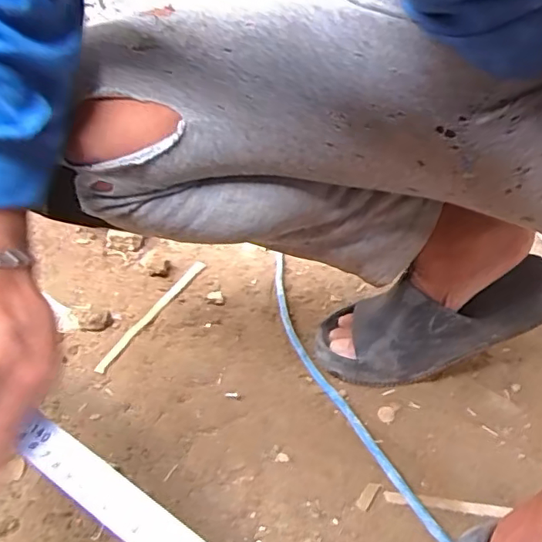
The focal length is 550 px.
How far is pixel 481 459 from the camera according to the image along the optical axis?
48.4 centimetres

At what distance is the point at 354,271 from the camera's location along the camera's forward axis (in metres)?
0.537

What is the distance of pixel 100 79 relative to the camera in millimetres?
382

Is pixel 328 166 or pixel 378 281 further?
pixel 378 281

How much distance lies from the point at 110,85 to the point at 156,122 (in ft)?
0.121

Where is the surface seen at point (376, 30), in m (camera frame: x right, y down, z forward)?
(0.071, -0.159, 0.369)

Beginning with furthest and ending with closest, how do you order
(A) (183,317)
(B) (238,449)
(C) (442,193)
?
1. (A) (183,317)
2. (B) (238,449)
3. (C) (442,193)

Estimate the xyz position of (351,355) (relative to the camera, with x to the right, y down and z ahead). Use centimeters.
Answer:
(8.3, 8.6, 55.6)

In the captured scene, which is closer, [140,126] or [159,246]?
[140,126]

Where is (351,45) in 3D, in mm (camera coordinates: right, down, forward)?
(55, -152, 377)

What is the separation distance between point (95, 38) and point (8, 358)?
22.3cm

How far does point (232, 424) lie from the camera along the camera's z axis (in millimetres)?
499

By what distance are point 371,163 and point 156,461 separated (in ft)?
0.967

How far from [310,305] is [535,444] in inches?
11.72

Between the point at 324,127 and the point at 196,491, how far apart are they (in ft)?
0.954

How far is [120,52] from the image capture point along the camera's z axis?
39.2 centimetres

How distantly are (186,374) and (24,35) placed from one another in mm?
330

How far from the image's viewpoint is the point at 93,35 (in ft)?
1.293

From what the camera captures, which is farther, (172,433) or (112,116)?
(172,433)

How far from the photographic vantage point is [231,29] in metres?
0.393

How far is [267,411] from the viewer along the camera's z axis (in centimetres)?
51.4

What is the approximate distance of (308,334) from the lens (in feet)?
2.063

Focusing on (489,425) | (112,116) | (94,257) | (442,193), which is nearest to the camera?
(112,116)
